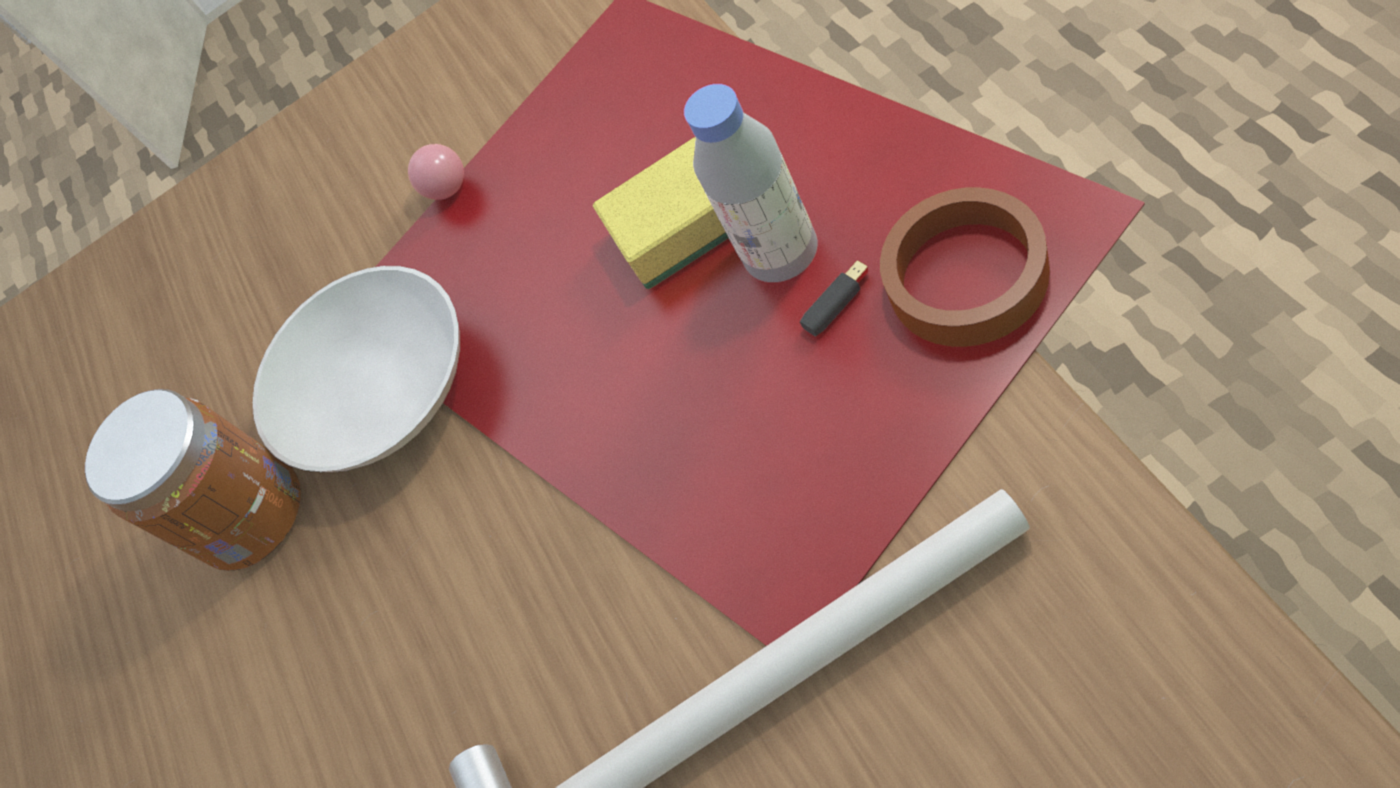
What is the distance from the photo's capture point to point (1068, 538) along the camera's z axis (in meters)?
0.647

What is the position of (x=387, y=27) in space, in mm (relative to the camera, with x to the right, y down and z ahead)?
(-559, -656, 2221)

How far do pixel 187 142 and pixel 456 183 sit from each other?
1584 millimetres

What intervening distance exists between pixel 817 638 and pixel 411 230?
458 mm

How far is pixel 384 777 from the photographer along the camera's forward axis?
0.713 meters

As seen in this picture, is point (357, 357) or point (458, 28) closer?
point (357, 357)

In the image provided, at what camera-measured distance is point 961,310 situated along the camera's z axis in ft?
2.301

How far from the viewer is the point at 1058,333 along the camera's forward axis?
150.4 cm

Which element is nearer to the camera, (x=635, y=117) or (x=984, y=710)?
(x=984, y=710)

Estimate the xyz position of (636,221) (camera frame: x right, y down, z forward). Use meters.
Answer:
(-0.041, -0.111, 0.797)

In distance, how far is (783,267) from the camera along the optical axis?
2.525 ft

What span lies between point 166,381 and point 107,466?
195 millimetres

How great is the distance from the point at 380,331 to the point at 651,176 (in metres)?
0.222

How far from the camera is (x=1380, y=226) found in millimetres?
1433

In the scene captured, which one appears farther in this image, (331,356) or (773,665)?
(331,356)

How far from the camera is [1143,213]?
1.543 meters

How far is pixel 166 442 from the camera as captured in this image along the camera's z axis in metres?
0.738
